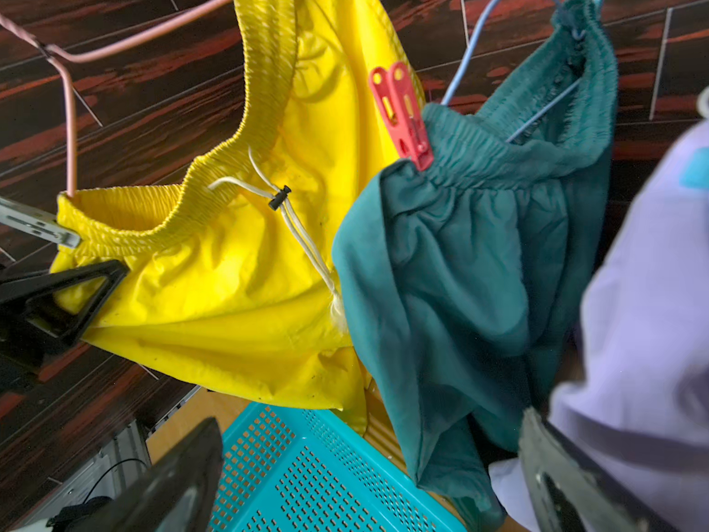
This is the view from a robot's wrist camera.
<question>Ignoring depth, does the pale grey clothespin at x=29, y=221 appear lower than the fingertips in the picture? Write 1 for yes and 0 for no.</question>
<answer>0</answer>
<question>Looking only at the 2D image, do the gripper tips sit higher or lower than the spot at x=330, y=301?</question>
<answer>lower</answer>
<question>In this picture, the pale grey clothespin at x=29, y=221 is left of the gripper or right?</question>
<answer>left</answer>
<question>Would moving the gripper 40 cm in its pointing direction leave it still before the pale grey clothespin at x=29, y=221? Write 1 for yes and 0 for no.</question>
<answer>0</answer>
